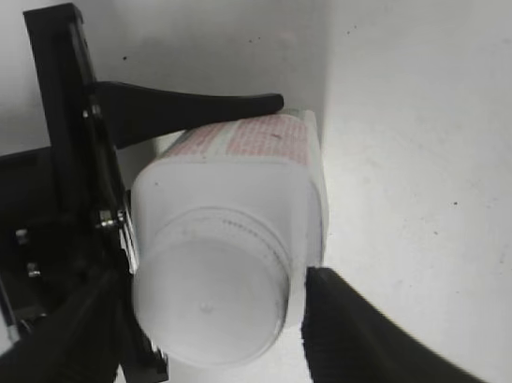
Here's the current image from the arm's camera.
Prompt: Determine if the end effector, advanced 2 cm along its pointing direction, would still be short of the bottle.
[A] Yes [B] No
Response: [B]

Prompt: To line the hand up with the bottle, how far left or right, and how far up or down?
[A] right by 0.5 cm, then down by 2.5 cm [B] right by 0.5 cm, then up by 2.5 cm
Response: [B]

